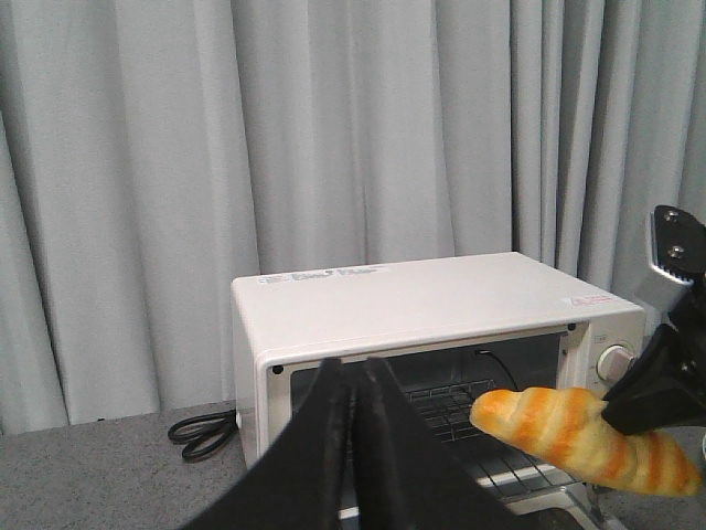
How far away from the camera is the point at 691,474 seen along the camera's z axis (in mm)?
348

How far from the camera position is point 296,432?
0.267 feet

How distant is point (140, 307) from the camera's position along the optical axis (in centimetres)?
67.6

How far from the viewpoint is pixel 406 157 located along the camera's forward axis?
71.7cm

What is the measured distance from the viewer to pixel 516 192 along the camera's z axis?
81.7 centimetres

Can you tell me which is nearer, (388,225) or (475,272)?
(475,272)

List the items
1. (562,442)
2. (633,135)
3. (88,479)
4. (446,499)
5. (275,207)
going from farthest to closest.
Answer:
(633,135) > (275,207) > (88,479) > (562,442) > (446,499)

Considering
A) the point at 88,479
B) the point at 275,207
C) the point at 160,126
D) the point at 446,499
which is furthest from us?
the point at 275,207

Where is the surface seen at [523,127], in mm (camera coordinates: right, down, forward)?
(243, -165, 782)

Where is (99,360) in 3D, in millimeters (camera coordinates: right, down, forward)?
(-306, 142, 662)

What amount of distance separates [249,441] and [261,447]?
7.5cm

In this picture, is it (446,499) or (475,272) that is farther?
(475,272)

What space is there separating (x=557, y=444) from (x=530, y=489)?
173 mm

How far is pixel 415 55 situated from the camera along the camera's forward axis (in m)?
0.680

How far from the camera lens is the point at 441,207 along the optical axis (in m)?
0.734

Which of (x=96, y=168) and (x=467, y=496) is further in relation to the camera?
(x=96, y=168)

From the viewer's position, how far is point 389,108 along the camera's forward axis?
27.67 inches

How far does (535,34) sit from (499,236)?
286mm

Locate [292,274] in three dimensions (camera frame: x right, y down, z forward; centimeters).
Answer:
(-6.6, 3.4, 58.7)

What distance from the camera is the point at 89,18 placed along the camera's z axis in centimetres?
58.2

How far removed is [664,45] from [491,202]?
0.352m

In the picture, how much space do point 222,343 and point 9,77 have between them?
0.385 metres

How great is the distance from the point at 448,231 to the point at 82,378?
502mm
